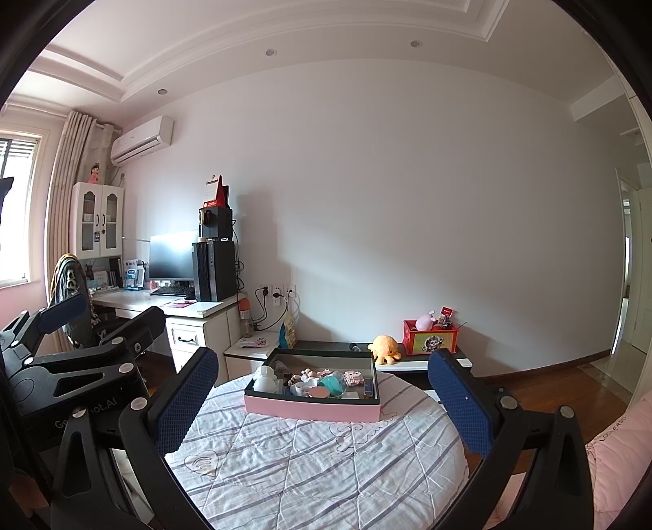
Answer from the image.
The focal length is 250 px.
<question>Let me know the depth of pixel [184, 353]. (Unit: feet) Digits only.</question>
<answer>4.1</answer>
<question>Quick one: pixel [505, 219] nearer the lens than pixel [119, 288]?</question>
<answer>Yes.</answer>
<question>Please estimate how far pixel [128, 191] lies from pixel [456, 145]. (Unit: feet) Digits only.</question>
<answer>9.4</answer>
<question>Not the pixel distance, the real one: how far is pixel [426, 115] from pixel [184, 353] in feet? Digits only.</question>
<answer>7.2</answer>
